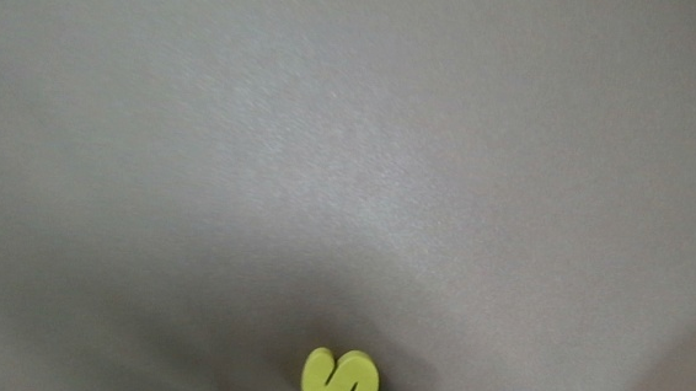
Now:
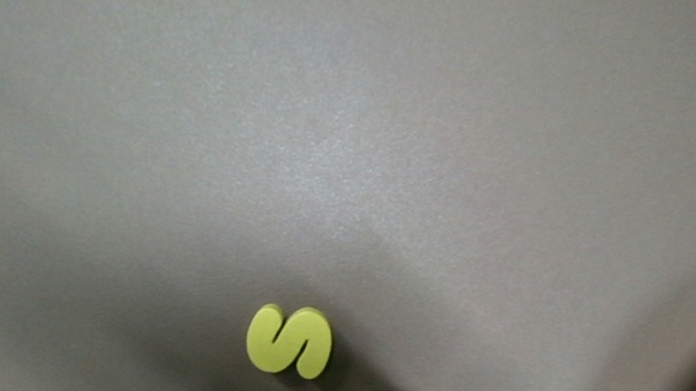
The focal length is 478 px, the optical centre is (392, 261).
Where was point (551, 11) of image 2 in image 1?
[580, 76]
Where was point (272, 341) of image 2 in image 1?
[325, 383]
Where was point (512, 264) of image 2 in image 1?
[541, 310]
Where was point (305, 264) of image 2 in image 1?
[353, 312]
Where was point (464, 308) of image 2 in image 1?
[497, 350]
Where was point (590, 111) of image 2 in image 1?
[615, 167]
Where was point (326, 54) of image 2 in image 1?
[375, 118]
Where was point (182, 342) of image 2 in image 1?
[241, 383]
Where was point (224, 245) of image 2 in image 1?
[280, 294]
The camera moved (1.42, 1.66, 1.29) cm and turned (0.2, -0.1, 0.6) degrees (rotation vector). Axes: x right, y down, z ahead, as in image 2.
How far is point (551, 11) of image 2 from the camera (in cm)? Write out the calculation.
Same point in image 1: (580, 76)
Lens distortion: small
Corrected for the turn = (580, 76) rotated by (-0.2, 0.1, -0.6) degrees = (579, 76)
Shift in y = 76 - 11 = 65 px
Pixels from centre = 76 - 261 = -185 px
Depth = (focal length * move down - pixels from centre * move ahead) / shift = (478 * 1.66 - (-185) * 1.29) / 65 = (793.48 - (-238.65)) / 65 = 1032.13 / 65 = 15.9 cm
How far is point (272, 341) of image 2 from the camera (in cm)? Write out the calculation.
Same point in image 1: (325, 383)
Lens distortion: small
Corrected for the turn = (325, 383) rotated by (-0.2, 0.1, -0.6) degrees = (327, 385)
Shift in x = 327 - 272 = 55 px
Pixels from centre = 327 - 392 = -65 px
Depth = (focal length * move right - pixels from centre * move ahead) / shift = (478 * 1.42 - (-65) * 1.29) / 55 = (678.76 - (-83.85)) / 55 = 762.61 / 55 = 13.9 cm
